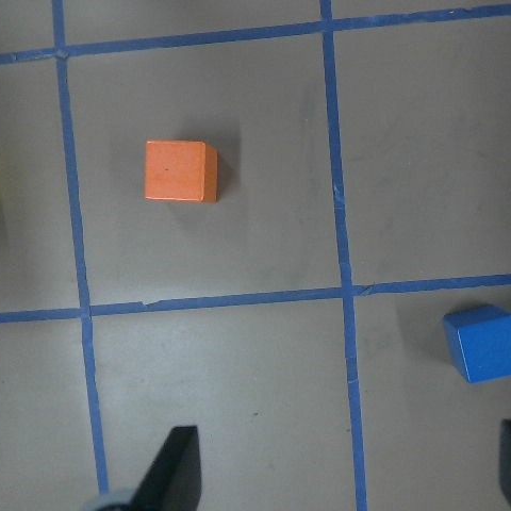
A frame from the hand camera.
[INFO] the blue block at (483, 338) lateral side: right
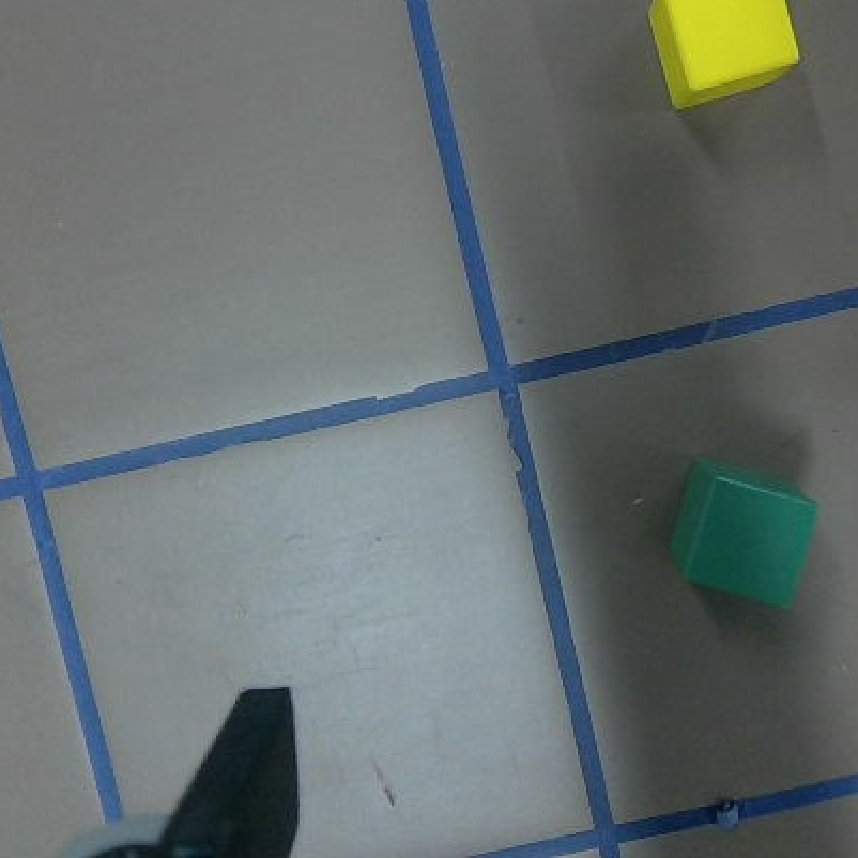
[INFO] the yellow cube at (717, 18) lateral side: right
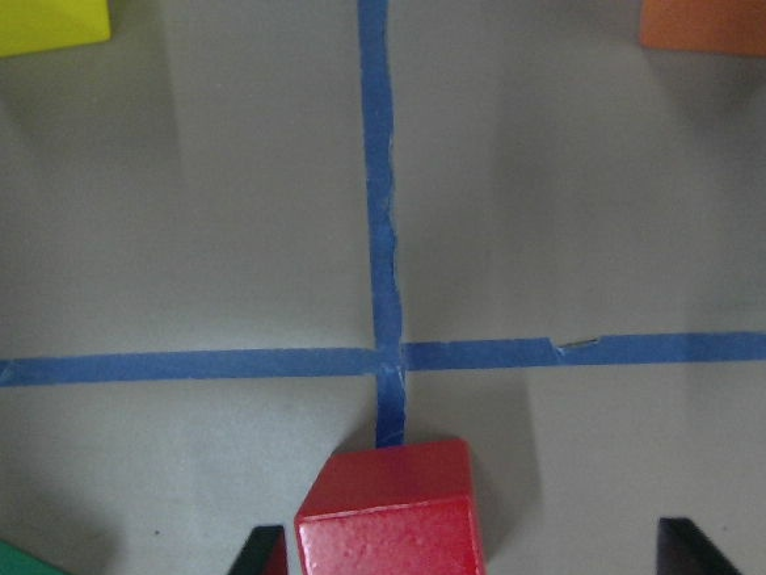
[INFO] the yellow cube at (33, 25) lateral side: left
